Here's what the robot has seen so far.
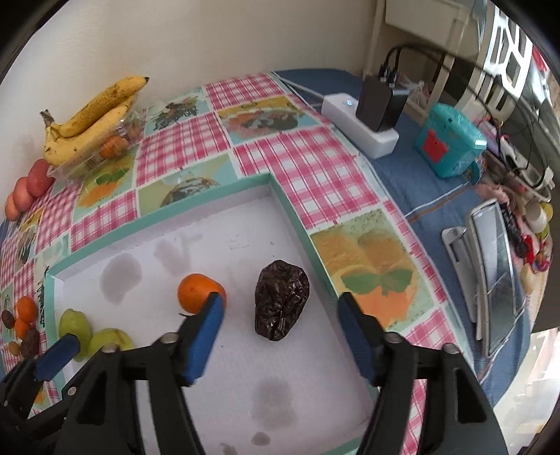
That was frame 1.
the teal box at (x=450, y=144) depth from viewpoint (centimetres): 18.6
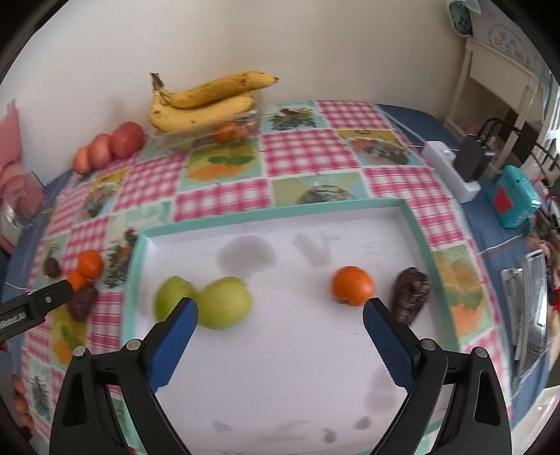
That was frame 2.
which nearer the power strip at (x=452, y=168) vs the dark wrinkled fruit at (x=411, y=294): dark wrinkled fruit
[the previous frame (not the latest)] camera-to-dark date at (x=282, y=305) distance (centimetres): 13.6
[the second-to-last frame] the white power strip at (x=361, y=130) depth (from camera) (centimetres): 22.5
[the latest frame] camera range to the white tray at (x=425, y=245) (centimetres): 17.5
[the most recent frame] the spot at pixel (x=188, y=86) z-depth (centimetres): 32.8
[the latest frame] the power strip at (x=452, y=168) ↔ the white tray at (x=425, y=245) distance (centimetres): 17.5
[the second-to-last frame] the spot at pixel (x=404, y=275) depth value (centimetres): 17.2
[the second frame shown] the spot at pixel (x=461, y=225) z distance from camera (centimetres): 21.2
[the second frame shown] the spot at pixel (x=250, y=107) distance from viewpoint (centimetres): 27.9
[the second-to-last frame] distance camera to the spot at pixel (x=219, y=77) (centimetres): 32.5
